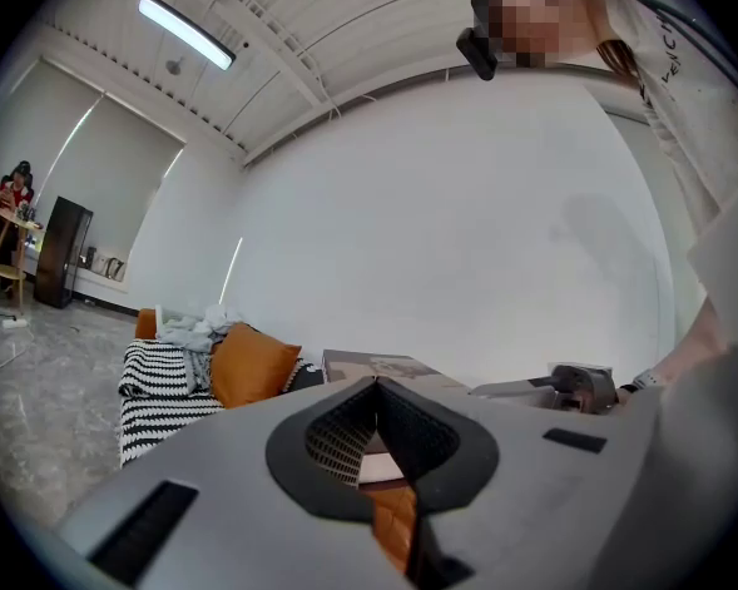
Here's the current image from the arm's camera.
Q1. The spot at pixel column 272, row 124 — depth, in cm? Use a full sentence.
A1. The camera sees the spot at pixel column 272, row 124 at a depth of 179.4 cm.

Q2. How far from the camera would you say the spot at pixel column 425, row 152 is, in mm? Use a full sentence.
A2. The distance from the camera to the spot at pixel column 425, row 152 is 814 mm.

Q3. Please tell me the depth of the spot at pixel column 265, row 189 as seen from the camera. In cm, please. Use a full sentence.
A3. From the lens, the spot at pixel column 265, row 189 is about 176.9 cm away.

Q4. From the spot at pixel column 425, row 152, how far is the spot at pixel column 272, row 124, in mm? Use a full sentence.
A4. The direct distance between the spot at pixel column 425, row 152 and the spot at pixel column 272, row 124 works out to 2374 mm.

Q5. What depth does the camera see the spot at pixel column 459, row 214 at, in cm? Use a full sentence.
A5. The spot at pixel column 459, row 214 has a depth from the camera of 65.1 cm.

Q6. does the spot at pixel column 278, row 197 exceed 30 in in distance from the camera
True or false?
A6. True.

